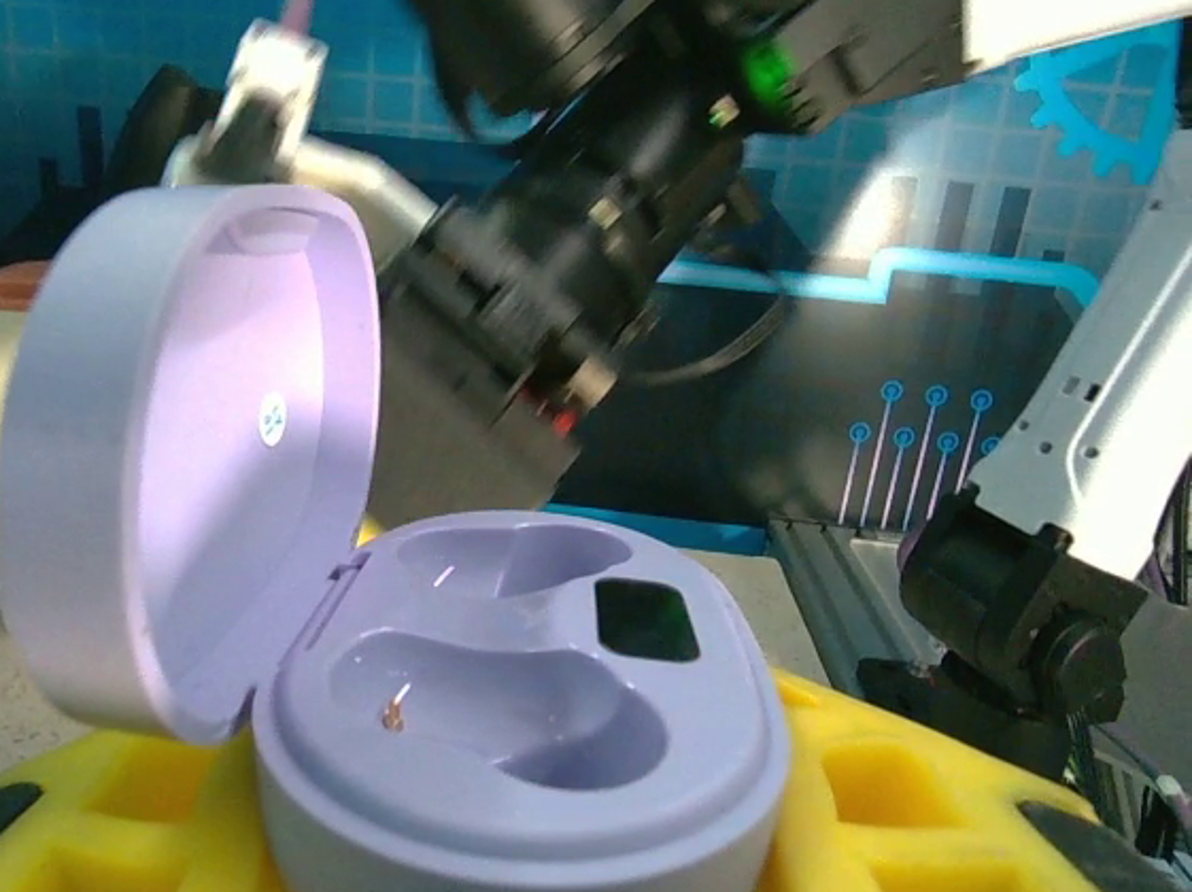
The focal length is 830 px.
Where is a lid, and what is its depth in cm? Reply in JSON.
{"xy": [194, 415], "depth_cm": 7.0}
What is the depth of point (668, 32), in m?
0.248
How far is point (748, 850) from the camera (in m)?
0.052
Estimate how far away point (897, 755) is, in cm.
6.8
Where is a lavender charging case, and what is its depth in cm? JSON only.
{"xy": [508, 712], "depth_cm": 6.3}
